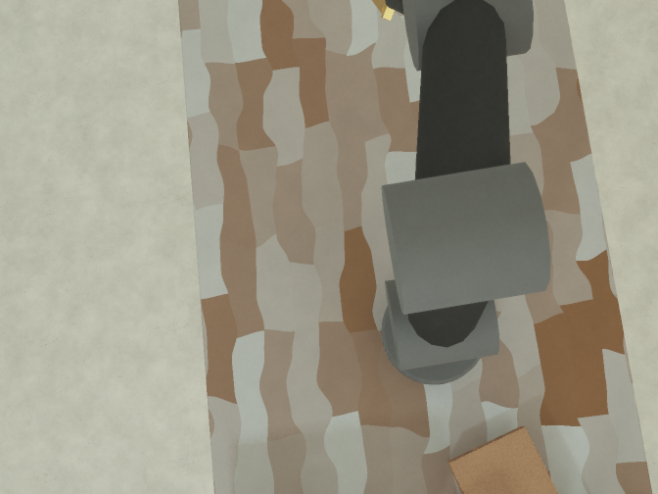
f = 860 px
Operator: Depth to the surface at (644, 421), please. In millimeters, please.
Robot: It's roughly 2039 mm from the lens.
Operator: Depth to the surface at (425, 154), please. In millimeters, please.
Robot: It's roughly 749 mm from the lens.
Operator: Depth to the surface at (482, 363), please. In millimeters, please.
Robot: It's roughly 1188 mm from the lens.
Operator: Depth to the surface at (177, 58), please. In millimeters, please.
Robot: It's roughly 2311 mm from the lens.
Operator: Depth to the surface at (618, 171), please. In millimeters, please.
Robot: It's roughly 2173 mm from the lens.
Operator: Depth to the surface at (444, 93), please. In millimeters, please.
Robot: It's roughly 778 mm from the lens.
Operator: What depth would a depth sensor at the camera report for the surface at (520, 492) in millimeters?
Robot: Estimated at 1107 mm.
